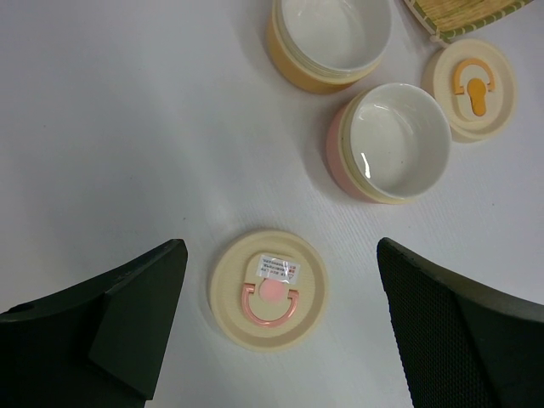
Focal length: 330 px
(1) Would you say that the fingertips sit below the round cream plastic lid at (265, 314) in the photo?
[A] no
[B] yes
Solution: A
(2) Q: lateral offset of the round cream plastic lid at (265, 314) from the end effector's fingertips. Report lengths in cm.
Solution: left: 1.1 centimeters
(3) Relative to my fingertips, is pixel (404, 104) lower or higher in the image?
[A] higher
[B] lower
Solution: A
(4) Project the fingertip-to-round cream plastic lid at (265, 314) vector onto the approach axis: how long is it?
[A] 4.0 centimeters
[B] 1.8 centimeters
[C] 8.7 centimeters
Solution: A
